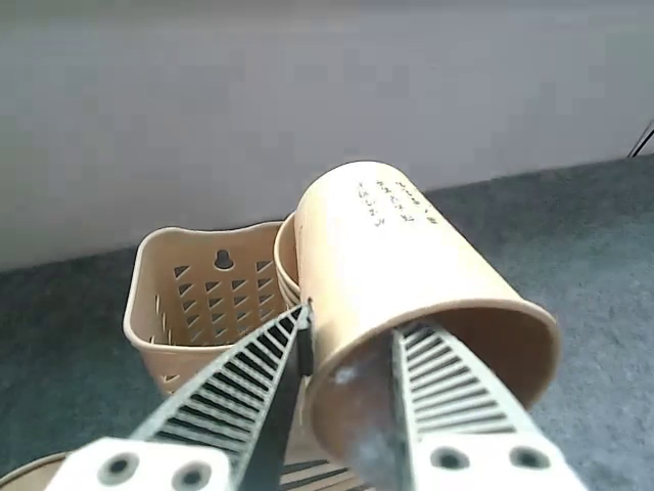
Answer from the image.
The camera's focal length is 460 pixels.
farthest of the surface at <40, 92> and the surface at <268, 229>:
the surface at <40, 92>
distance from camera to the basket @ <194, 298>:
28.4 cm
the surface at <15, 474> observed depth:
23.3 cm
